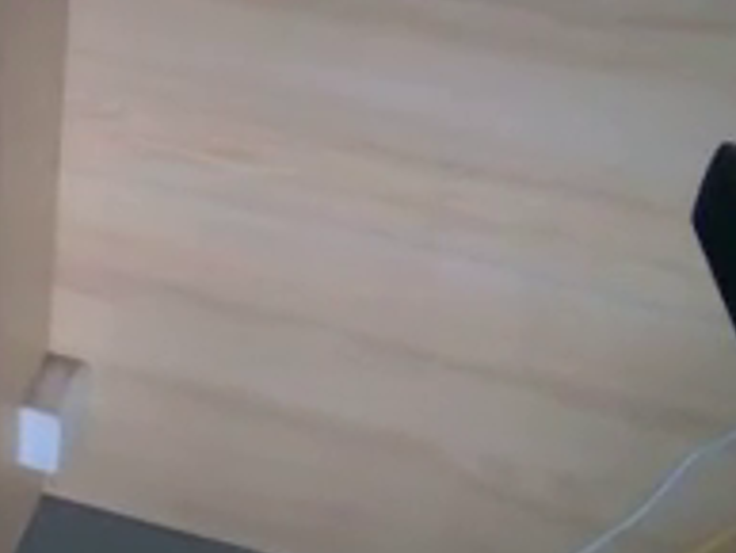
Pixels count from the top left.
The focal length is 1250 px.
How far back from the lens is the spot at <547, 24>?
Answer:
About 94.5 cm.
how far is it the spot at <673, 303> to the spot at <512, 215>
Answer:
My estimate is 15.3 cm.
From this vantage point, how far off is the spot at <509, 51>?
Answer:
It's 96.0 cm away.
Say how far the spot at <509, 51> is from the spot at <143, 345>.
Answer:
Somewhere around 46.2 cm.
